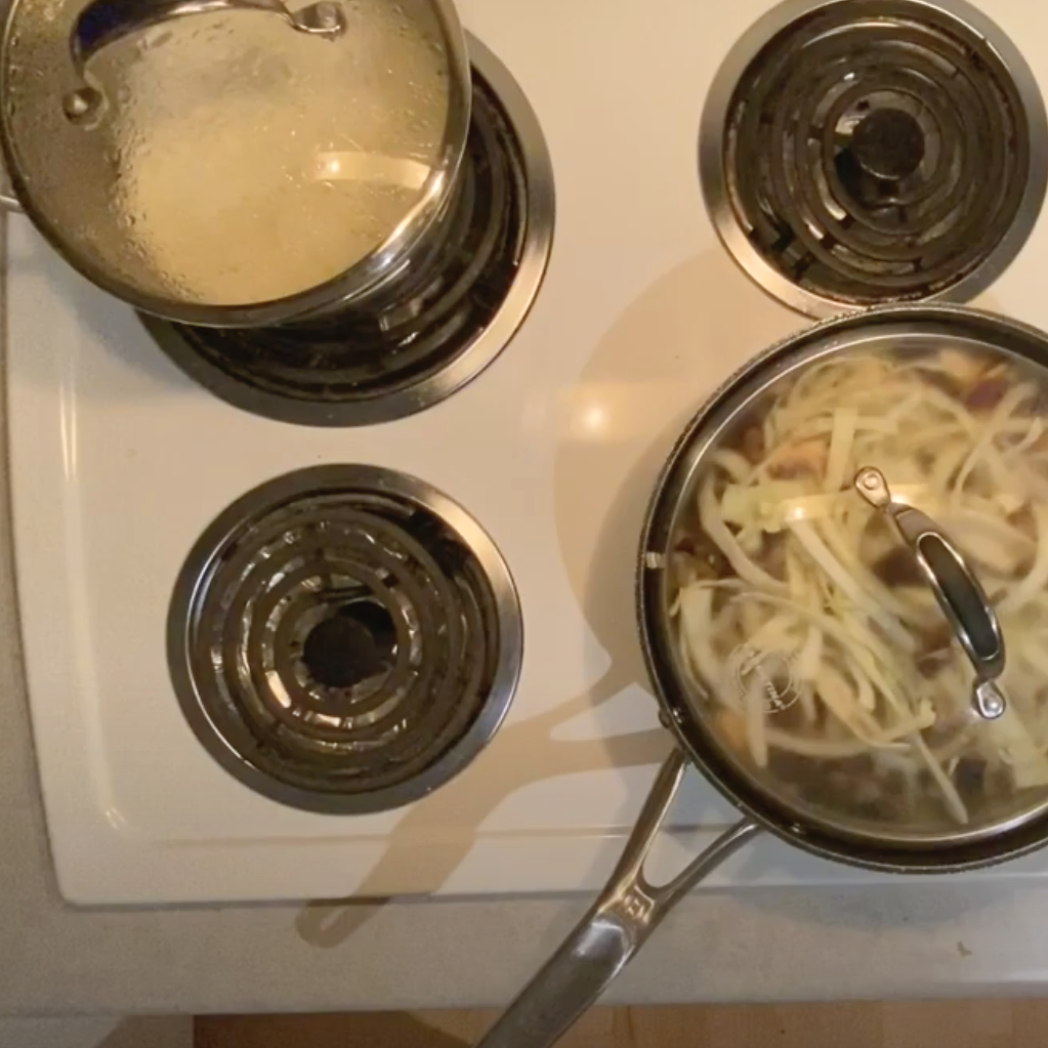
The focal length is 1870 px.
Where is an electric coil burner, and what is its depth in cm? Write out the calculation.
Location: (417, 304)
Edges: (266, 416), (548, 173)
Size in the image = √((548 − 266)² + (416 − 173)²) = 372 px
Real size ≈ 21.4 cm
Distance from the camera = focal length × real size ÷ size in the image = 1870 × 21.4 ÷ 372 = 107.6 cm
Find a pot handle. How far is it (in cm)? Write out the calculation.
Location: (947, 588)
Edges: (872, 466), (1002, 713)
Size in the image = √((1002 − 872)² + (713 − 466)²) = 279 px
Real size ≈ 13.1 cm
Distance from the camera = focal length × real size ÷ size in the image = 1870 × 13.1 ÷ 279 = 87.8 cm
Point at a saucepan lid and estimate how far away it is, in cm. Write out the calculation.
Location: (914, 582)
Edges: (802, 339), (1020, 821)
Size in the image = √((1020 − 802)² + (821 − 339)²) = 529 px
Real size ≈ 26.9 cm
Distance from the camera = focal length × real size ÷ size in the image = 1870 × 26.9 ÷ 529 = 95.1 cm
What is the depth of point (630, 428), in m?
1.06
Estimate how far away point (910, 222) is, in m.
1.06
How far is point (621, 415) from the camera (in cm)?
105.8
